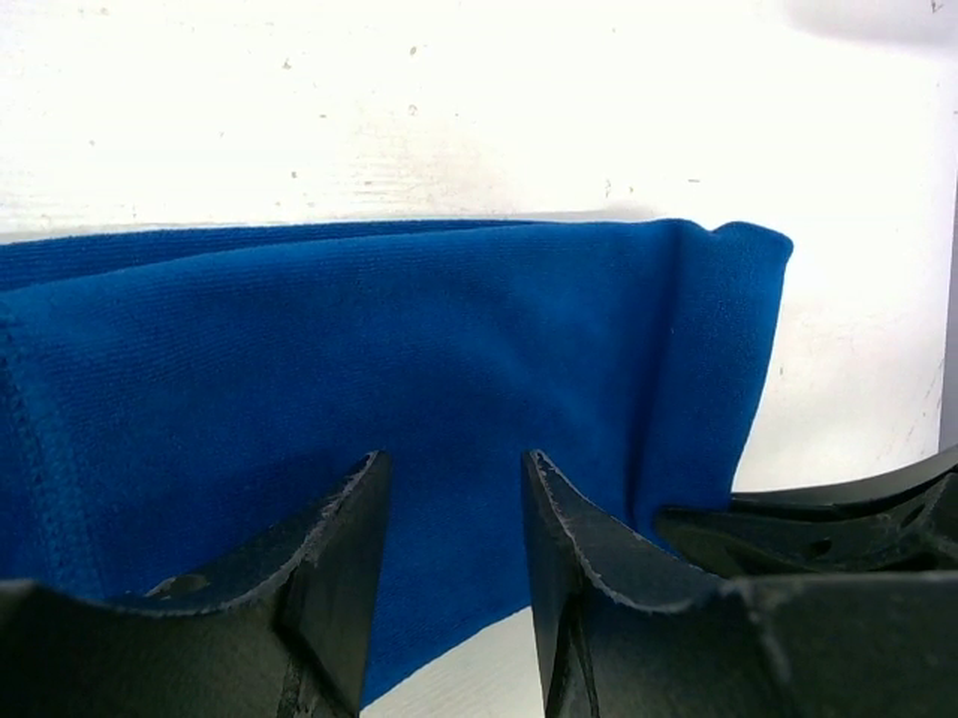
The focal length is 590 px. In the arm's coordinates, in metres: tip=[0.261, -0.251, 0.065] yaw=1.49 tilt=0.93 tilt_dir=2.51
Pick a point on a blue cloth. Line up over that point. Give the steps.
Blue cloth: at (374, 331)
Spot straight below the gripper: (384, 432)
Offset right in the image ≈ -0.004 m
Offset up in the image ≈ 0.032 m
Image right, in the arm's axes = (cos(yaw), sin(yaw)) = (cos(1.49), sin(1.49)) = (0.081, 0.997)
Image up, in the arm's axes = (-sin(yaw), cos(yaw)) = (-0.997, 0.081)
Move = offset right × image right + offset up × image up = -0.004 × (0.081, 0.997) + 0.032 × (-0.997, 0.081) = (-0.032, -0.001) m
New position = tip + move = (0.261, -0.251) + (-0.032, -0.001) = (0.229, -0.252) m
Distance to move = √((-0.032)² + (-0.001)²) = 0.032 m
Lined up to begin with (within 0.02 m)? 0.032 ≥ 0.02, so no
